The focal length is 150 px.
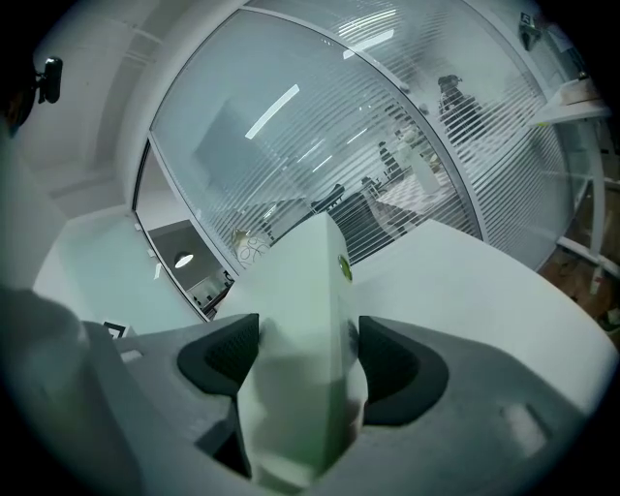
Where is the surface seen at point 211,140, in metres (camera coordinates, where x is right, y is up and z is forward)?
(-0.465, 0.504, 0.529)

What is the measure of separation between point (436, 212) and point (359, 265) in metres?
0.359

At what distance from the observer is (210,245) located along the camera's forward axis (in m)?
0.712

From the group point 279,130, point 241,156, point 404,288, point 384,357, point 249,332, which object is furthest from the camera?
point 241,156

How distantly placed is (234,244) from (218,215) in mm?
267

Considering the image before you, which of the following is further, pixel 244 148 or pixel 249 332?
pixel 244 148

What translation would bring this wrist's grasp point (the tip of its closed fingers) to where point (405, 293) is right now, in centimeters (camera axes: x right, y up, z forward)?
(21.3, -4.7, 16.8)

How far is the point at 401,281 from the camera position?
31.0 cm

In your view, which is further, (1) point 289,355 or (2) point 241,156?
(2) point 241,156

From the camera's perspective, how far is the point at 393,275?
1.142ft

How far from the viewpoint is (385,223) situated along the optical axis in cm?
50.1

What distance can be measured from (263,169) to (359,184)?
374 millimetres

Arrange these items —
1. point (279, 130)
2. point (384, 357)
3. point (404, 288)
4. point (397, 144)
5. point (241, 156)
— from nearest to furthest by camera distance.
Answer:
point (384, 357) < point (404, 288) < point (397, 144) < point (279, 130) < point (241, 156)

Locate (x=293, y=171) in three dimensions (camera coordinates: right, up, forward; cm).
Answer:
(-6.1, 28.1, 51.3)

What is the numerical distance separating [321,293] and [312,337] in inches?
1.01

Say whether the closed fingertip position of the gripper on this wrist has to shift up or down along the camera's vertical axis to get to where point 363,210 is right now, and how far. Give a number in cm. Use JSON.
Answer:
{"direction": "up", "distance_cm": 18.4}

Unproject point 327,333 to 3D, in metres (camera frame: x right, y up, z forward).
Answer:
(0.009, -0.042, 0.065)

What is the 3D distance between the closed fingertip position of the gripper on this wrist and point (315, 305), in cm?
3.3

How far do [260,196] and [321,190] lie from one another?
0.838 ft

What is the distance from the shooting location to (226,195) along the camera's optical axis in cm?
60.9

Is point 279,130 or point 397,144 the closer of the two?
point 397,144

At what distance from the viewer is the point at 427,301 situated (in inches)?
8.53

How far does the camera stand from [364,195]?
1.594 feet

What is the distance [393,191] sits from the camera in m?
0.456

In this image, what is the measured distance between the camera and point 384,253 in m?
0.467

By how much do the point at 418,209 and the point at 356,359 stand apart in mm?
569

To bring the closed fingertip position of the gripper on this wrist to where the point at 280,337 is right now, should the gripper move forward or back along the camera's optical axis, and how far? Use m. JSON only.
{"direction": "back", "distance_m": 0.026}
